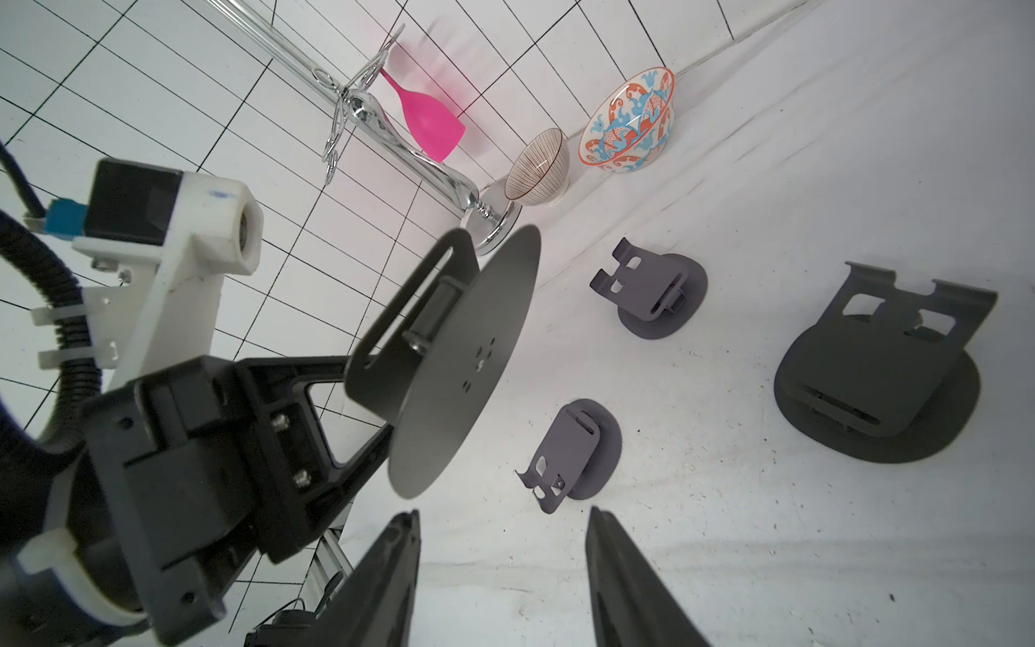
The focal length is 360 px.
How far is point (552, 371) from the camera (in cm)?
41.3
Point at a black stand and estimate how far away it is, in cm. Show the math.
Location: (878, 383)
Opposite edges: (862, 458), (896, 289)
Apparent size = sqrt((896 - 862)**2 + (458 - 289)**2) = 172 px
Actual size ~ 9.2 cm
Distance from the camera = focal length * actual size / apparent size = 360 * 9.2 / 172 = 19.3 cm
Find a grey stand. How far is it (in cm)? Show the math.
Location: (577, 456)
Opposite edges: (542, 509), (606, 411)
Apparent size = sqrt((606 - 542)**2 + (509 - 411)**2) = 117 px
Actual size ~ 10.0 cm
Distance from the camera = focal length * actual size / apparent size = 360 * 10.0 / 117 = 30.8 cm
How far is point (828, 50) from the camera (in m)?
0.32
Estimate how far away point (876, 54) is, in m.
0.29
